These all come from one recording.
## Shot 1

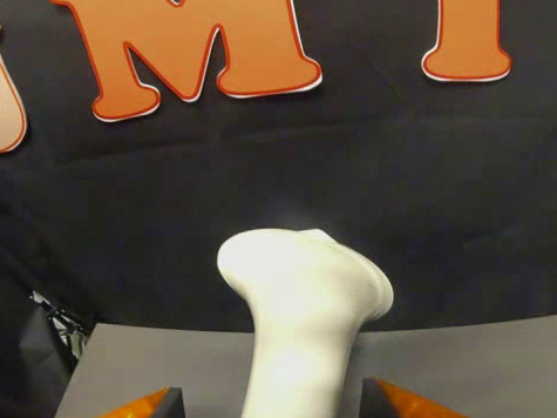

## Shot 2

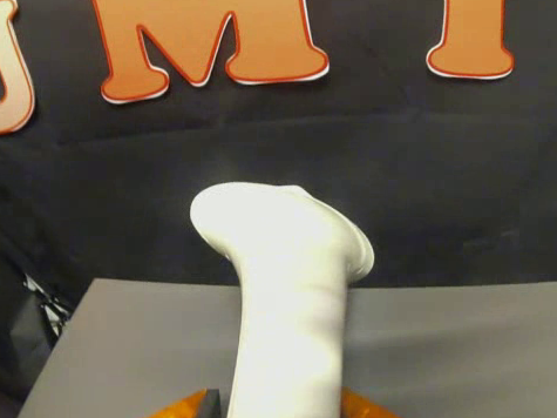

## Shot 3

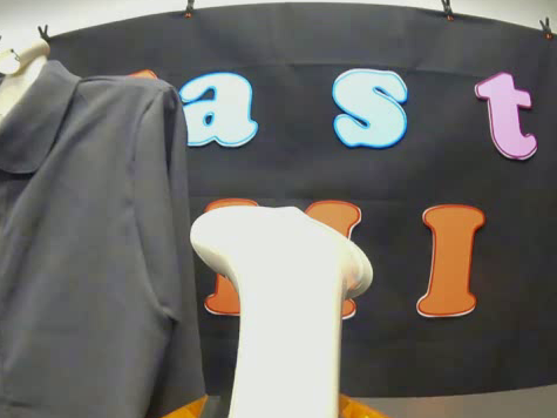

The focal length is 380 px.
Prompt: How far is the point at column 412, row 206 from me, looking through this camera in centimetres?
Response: About 92 cm

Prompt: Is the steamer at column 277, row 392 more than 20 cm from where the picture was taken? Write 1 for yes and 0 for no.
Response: 0

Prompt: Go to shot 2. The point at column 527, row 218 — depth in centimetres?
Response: About 73 cm

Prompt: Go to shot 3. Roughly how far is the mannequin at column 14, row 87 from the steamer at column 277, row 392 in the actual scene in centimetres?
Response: About 48 cm

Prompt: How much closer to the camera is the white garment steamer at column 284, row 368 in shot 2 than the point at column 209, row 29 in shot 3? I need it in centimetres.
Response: 93 cm

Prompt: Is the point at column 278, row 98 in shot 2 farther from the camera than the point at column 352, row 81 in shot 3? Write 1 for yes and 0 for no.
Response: 0

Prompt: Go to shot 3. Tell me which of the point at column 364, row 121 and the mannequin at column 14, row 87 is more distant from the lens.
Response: The point at column 364, row 121

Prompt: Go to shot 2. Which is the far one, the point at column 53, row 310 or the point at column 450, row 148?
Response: The point at column 53, row 310

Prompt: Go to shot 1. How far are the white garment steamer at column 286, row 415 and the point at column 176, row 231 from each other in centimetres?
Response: About 66 cm

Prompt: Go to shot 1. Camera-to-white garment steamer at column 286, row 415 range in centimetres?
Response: About 13 cm

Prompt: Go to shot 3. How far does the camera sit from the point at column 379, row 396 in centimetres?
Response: About 87 cm

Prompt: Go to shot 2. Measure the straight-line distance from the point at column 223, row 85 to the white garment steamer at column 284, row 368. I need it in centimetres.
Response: About 55 cm

